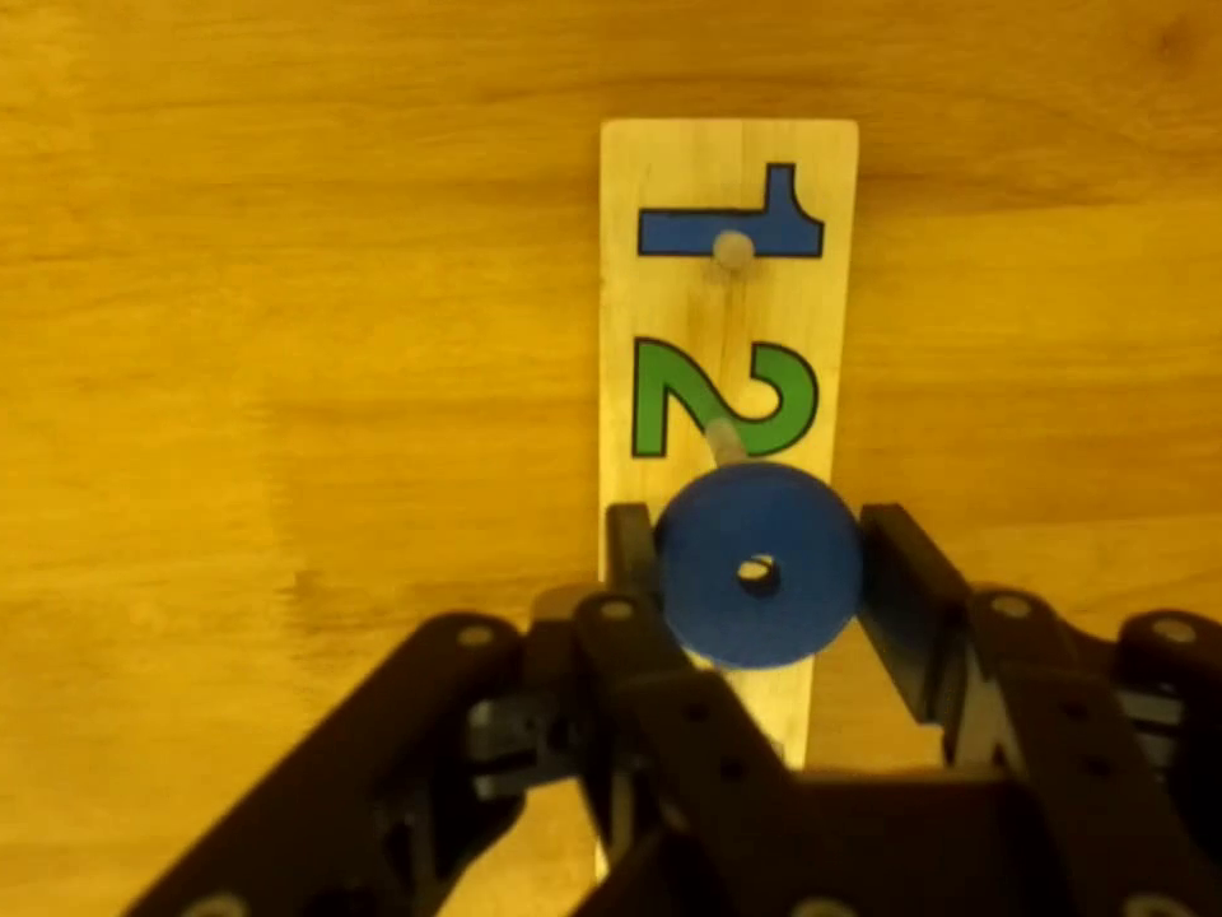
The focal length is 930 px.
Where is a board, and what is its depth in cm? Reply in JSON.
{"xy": [724, 144], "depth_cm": 20.0}
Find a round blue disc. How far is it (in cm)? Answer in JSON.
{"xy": [758, 515], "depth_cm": 15.9}
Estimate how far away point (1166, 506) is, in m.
0.228
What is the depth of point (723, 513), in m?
0.160
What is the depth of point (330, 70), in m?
0.198
